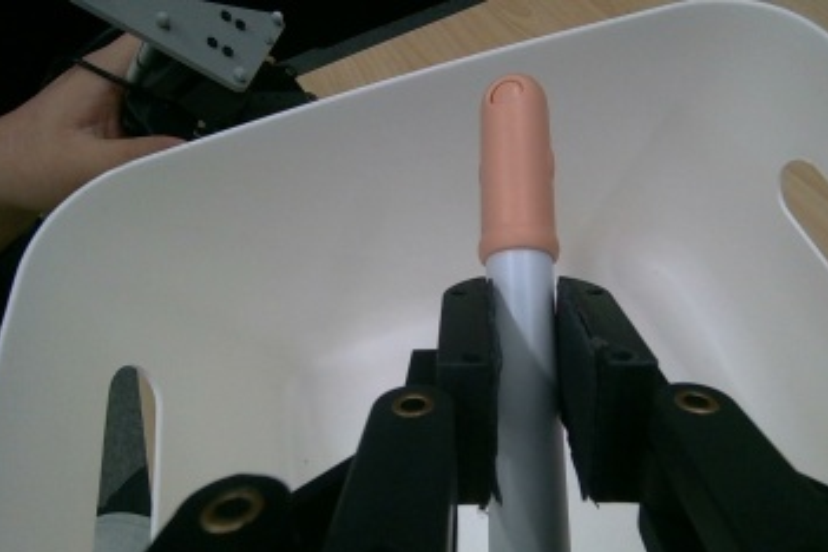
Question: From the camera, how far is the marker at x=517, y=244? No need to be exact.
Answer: 10 cm

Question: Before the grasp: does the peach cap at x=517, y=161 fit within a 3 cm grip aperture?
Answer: yes

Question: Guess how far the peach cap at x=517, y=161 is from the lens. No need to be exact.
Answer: 11 cm

